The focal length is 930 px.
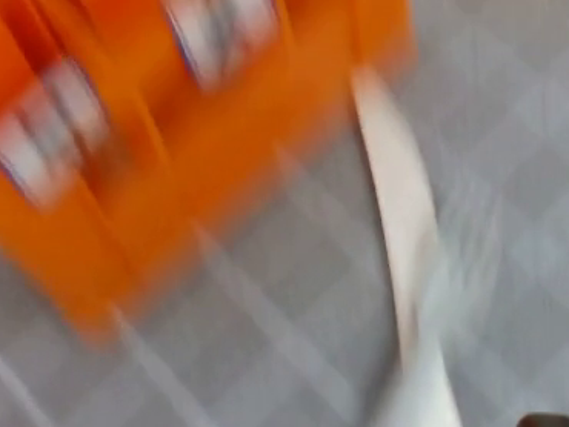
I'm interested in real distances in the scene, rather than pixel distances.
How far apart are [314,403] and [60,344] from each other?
118mm

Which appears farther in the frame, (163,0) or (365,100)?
(365,100)

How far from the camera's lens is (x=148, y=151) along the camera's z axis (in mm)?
342

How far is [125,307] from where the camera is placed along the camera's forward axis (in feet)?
1.36

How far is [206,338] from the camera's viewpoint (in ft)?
1.33

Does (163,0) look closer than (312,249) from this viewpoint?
Yes

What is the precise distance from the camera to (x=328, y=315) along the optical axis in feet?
1.32

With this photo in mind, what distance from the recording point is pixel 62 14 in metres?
0.31

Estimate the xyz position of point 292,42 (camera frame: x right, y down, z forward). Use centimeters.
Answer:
(0.3, -6.8, 37.4)

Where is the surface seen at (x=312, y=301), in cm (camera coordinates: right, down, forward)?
(1.3, 3.9, 40.7)

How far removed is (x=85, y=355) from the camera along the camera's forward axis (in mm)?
409

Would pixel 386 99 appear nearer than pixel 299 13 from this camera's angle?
No

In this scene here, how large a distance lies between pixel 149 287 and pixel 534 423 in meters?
0.32

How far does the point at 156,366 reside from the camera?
403mm

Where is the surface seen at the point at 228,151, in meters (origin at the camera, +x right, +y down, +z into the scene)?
(-0.023, -0.026, 0.384)

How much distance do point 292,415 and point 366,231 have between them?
90 mm

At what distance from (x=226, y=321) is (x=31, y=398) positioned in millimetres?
92

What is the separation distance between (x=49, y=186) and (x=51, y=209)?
0.045ft

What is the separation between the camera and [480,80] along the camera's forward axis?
0.44 m

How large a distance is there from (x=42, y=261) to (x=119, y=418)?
88mm

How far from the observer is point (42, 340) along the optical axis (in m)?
0.41
